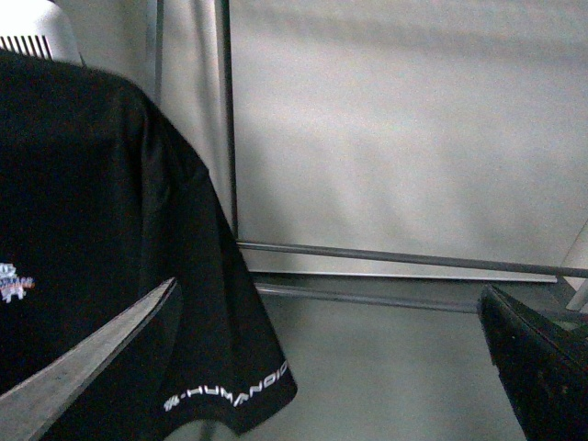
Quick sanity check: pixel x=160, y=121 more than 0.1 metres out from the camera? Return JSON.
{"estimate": true}

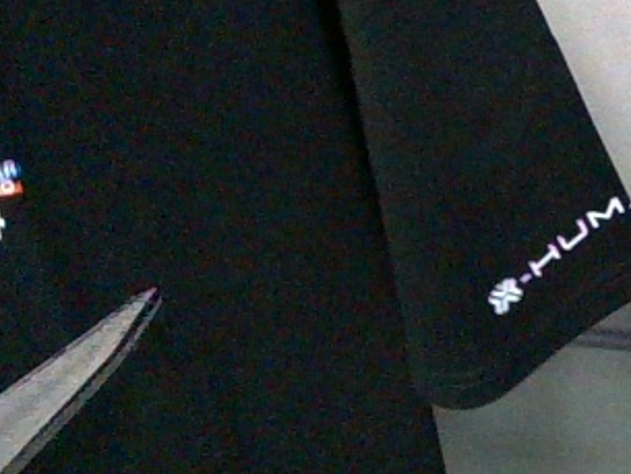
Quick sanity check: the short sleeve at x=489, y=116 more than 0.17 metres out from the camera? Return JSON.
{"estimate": true}

